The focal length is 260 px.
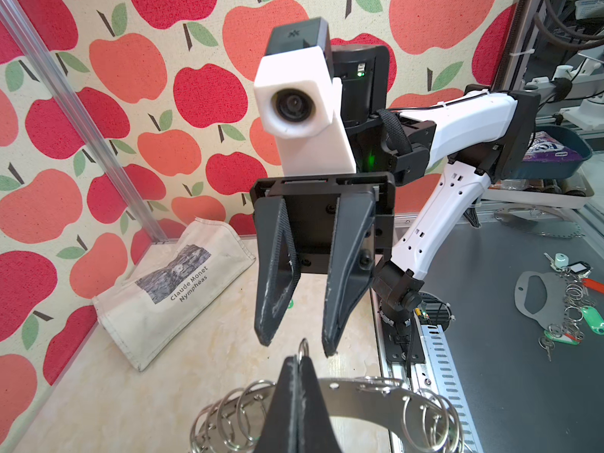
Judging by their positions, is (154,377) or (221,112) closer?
(154,377)

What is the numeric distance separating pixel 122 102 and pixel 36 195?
0.288 meters

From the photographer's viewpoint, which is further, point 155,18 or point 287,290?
point 155,18

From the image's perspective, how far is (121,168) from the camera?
77.1 cm

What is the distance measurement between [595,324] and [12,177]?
1.203m

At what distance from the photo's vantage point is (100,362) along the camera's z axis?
0.591 meters

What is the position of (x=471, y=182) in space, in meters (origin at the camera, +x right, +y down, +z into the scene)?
(0.268, -0.066, 0.411)

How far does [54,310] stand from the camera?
0.610 m

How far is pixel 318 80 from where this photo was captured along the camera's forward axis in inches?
4.47

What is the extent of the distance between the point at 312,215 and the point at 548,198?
845 millimetres

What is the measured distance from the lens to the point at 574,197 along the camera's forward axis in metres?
0.681

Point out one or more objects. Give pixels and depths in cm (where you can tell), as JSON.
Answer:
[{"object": "printed cloth bag", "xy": [174, 291], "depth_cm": 61.3}, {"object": "disc", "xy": [364, 397]}]

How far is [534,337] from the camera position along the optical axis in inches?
19.41

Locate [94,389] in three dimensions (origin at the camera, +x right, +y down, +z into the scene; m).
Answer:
(-0.446, 0.328, 0.547)

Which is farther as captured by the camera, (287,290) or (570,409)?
(570,409)

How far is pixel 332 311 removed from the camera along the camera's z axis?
0.395 ft

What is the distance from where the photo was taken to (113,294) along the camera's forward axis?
64.0cm

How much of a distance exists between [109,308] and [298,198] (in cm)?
62.5
